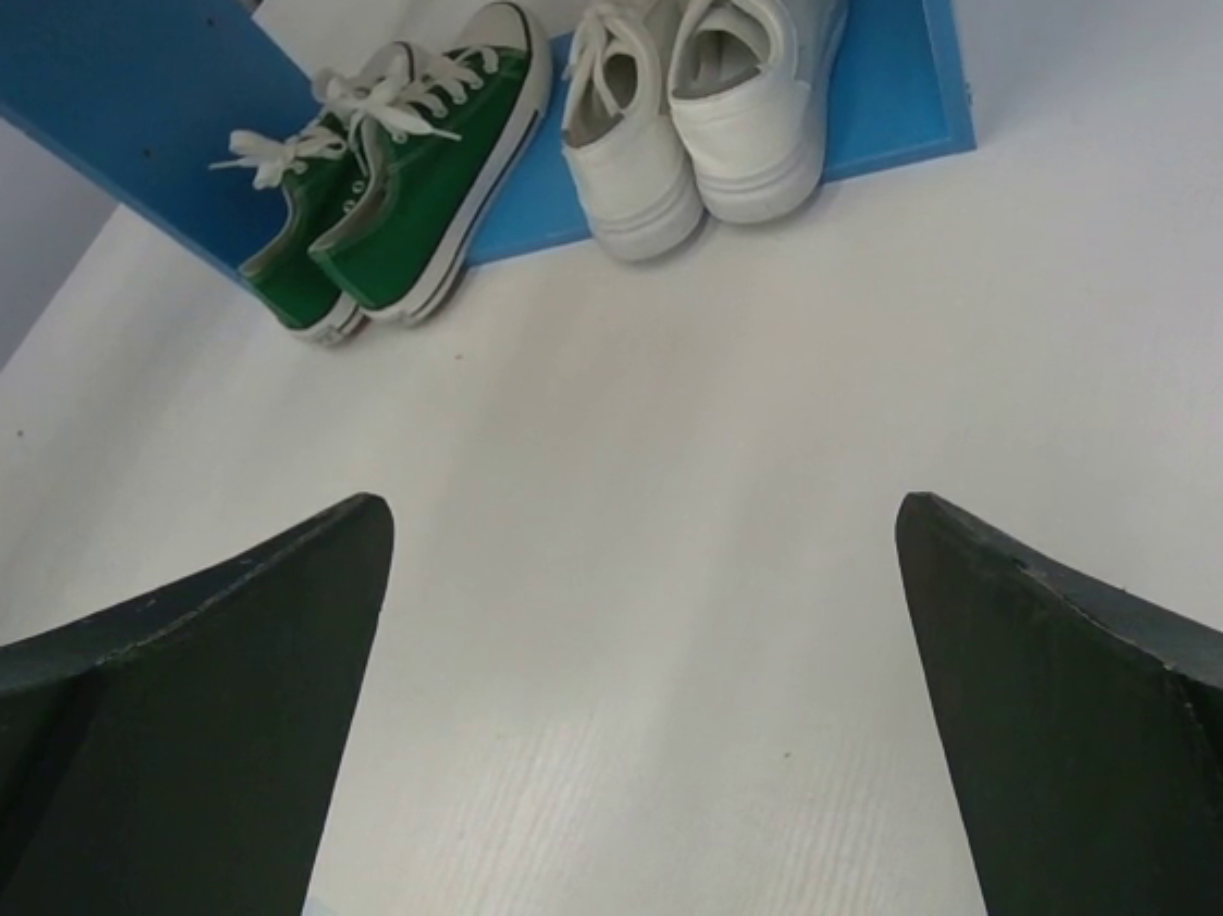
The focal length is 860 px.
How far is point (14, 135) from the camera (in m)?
0.816
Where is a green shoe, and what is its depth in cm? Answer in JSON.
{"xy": [394, 253], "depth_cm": 53.3}
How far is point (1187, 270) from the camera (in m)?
0.377
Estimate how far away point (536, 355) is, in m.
0.515
